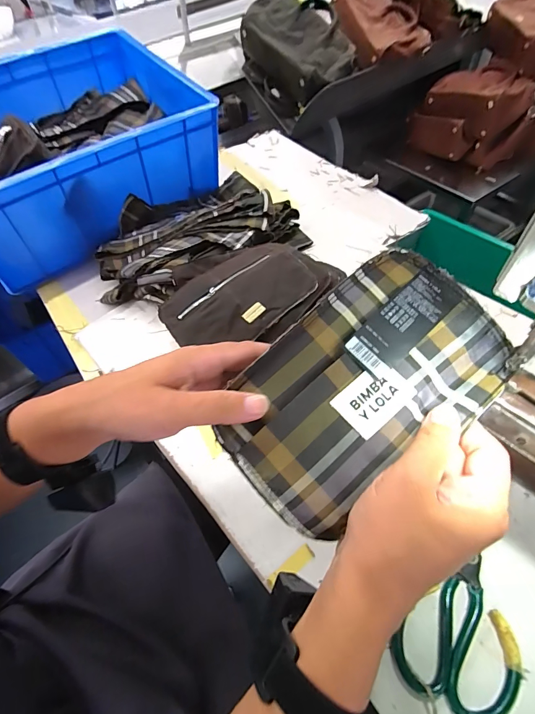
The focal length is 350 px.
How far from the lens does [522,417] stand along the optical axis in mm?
232

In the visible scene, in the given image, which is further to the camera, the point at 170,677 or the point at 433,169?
the point at 433,169

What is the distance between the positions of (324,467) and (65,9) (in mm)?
2561

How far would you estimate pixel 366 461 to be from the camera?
0.723 feet

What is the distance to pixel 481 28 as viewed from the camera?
52.45 inches

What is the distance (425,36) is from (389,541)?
146.1cm

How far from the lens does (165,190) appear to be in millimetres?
689

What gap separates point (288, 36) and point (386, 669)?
1394mm

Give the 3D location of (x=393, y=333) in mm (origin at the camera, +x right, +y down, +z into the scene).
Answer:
(86, -11, 248)

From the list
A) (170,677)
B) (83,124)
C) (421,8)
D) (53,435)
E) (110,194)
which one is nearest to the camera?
(53,435)

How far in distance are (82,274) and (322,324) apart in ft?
1.77

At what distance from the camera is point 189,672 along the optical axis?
1.110ft

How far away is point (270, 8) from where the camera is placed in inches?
43.49

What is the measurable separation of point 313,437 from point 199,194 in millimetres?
656

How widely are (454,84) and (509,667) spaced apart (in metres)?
1.58

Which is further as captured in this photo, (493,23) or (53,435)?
(493,23)

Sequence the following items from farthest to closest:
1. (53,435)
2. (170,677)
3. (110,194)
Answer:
(110,194) → (170,677) → (53,435)

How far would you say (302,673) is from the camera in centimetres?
16.2

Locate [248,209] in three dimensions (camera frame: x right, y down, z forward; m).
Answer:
(-0.032, -0.218, 0.588)

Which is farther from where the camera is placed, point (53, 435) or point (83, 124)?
point (83, 124)

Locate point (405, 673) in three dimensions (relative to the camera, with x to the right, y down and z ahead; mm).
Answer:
(115, 266, 252)

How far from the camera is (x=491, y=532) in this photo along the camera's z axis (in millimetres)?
175

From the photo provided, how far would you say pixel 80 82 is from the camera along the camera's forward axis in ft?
2.50
